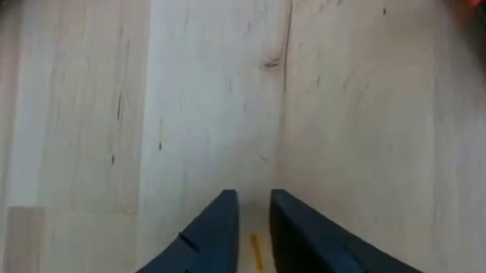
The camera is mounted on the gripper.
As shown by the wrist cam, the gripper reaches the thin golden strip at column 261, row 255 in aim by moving down.
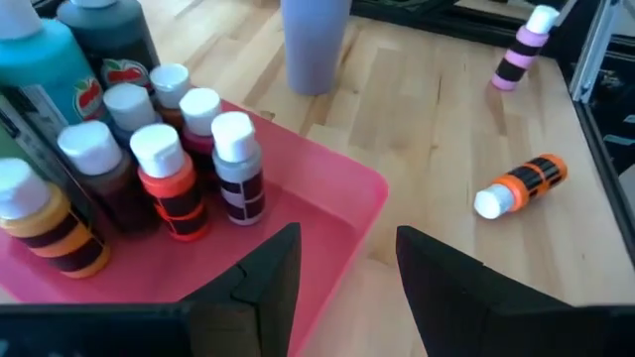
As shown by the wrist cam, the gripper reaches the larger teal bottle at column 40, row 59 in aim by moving up.
